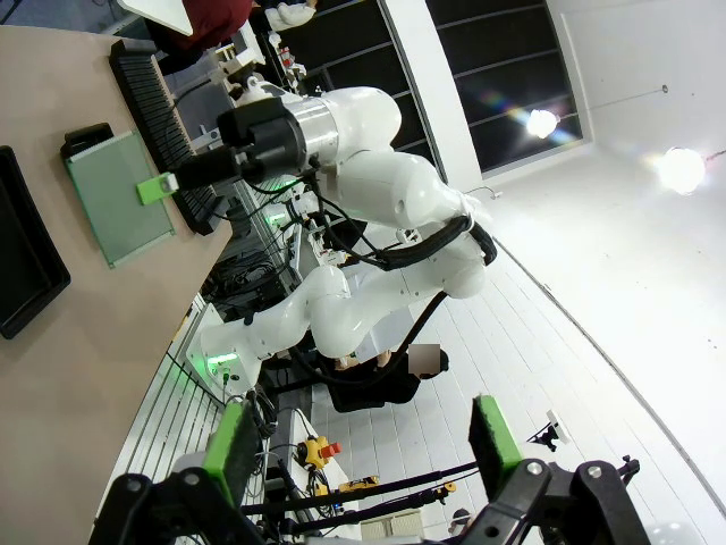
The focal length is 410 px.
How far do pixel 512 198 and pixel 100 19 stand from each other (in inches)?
169.98

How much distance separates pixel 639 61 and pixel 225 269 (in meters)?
4.272

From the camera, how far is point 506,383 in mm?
2466

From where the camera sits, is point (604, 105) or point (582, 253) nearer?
point (582, 253)

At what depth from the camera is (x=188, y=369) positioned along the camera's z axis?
0.879 m

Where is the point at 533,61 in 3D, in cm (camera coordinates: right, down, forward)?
(210.1, -267.3, 429.0)

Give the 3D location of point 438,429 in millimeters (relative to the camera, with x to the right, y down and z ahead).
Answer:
(463, 954, 2415)

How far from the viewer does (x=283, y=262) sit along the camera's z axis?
1950 mm

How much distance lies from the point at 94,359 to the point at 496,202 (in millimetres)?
4478

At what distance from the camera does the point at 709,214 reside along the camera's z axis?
2585 millimetres

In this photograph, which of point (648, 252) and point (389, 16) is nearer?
point (648, 252)

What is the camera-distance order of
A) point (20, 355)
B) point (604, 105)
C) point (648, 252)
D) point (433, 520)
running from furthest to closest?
point (604, 105) > point (648, 252) > point (433, 520) > point (20, 355)

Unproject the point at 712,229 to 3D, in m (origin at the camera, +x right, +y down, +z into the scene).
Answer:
(2.847, -0.387, 2.448)

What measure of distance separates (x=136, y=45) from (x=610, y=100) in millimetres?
4806

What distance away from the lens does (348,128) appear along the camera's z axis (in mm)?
483

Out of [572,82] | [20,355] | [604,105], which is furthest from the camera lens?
[572,82]

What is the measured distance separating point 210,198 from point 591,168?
4.440m

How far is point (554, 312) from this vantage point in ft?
8.994

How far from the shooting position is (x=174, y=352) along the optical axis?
843 mm

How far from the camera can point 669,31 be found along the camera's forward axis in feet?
8.036

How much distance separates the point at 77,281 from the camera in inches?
17.82

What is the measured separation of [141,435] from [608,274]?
3139 millimetres

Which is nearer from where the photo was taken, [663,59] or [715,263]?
[715,263]
